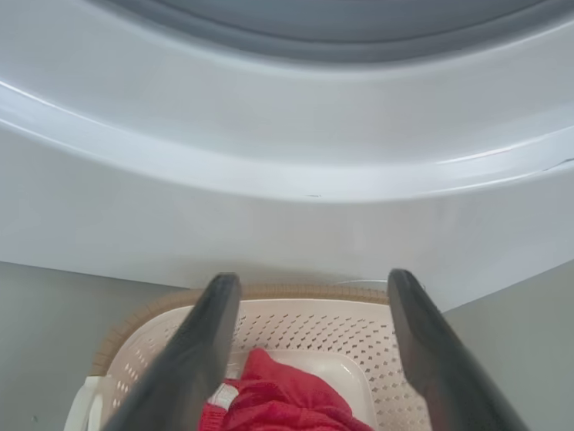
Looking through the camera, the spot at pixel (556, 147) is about 19.0 centimeters away.
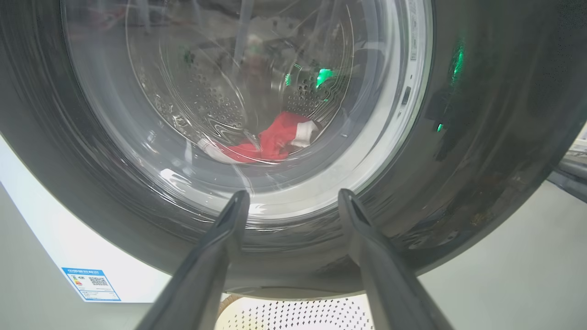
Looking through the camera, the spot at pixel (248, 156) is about 35.5 centimeters away.
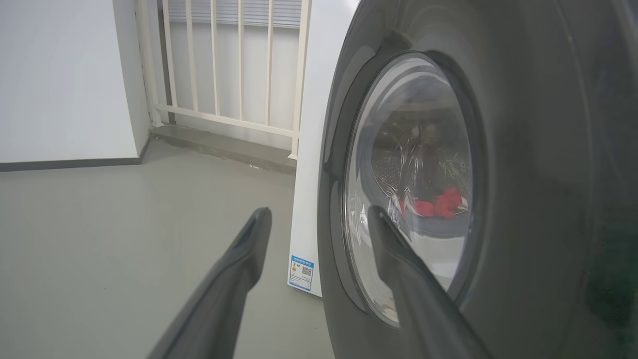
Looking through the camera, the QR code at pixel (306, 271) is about 68.3 centimeters away.
